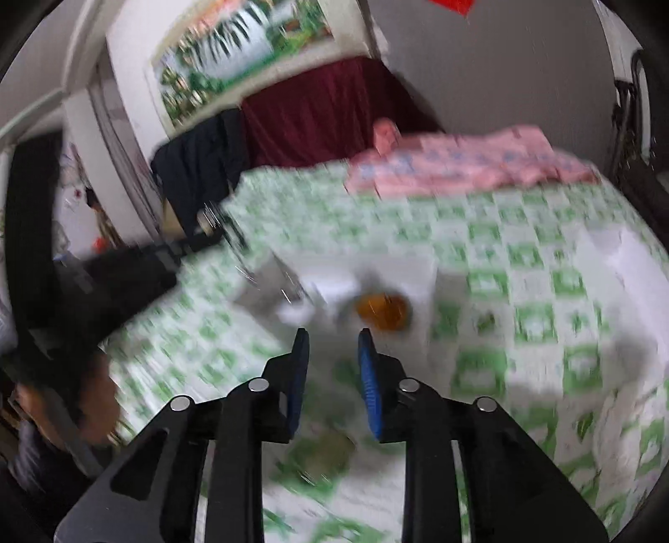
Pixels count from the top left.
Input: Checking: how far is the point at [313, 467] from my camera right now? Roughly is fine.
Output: ~14 centimetres.
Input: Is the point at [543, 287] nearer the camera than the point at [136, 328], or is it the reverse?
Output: The point at [543, 287].
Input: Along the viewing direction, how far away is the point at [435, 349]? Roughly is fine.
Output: ~18 centimetres.
